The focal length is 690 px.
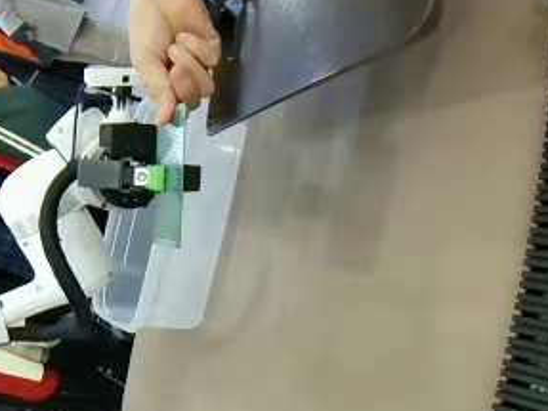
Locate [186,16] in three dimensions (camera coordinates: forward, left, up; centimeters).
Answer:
(66.7, 8.5, 18.9)

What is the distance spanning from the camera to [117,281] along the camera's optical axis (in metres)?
0.985

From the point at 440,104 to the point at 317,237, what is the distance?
0.651ft

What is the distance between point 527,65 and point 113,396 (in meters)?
2.002

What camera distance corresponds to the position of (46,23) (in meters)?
3.049

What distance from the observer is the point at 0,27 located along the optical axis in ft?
9.782

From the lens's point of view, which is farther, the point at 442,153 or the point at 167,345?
the point at 167,345

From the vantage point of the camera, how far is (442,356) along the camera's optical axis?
53.9cm

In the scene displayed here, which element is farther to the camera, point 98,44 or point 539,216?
point 98,44

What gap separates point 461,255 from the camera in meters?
0.553

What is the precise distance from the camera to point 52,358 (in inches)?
82.69

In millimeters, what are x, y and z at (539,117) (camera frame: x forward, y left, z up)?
(517, -209, 73)

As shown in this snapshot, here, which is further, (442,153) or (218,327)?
(218,327)

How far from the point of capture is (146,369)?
1.020 metres

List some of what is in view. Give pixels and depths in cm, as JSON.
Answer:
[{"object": "tray", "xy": [291, 0], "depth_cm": 69.4}, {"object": "box", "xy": [157, 278], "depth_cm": 83.6}]

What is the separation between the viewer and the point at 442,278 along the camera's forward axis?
564mm

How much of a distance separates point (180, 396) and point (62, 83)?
2.675 meters

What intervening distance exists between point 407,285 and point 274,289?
0.221 m
